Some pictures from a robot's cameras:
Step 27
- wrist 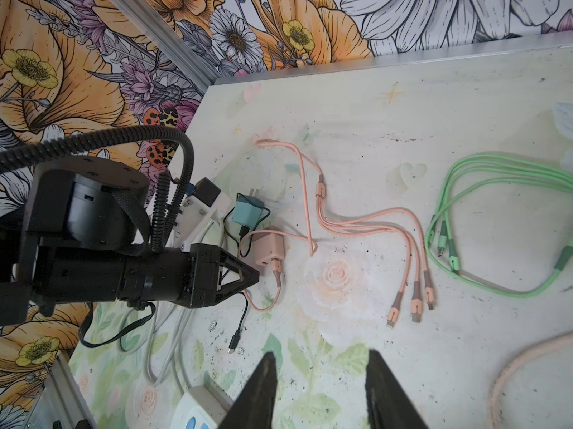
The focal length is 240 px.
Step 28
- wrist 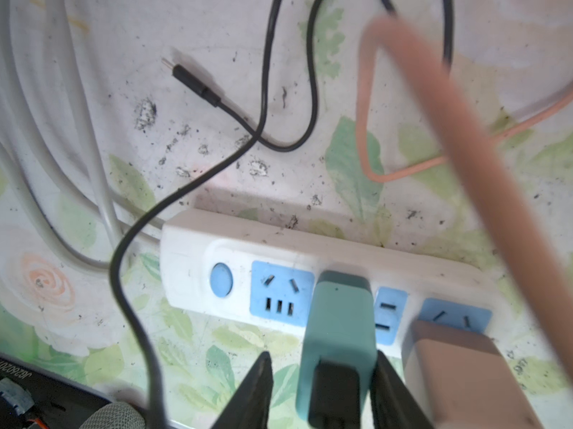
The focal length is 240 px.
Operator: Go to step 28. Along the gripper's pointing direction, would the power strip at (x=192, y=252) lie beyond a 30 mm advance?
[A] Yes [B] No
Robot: [A]
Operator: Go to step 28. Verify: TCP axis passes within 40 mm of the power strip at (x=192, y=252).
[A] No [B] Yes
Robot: [A]
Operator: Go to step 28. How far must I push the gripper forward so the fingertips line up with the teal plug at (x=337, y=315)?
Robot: 9 mm
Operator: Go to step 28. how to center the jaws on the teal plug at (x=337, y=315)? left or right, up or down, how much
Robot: right: 8 mm, up: 14 mm
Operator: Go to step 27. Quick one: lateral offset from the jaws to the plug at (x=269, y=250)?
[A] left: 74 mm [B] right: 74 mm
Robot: [A]
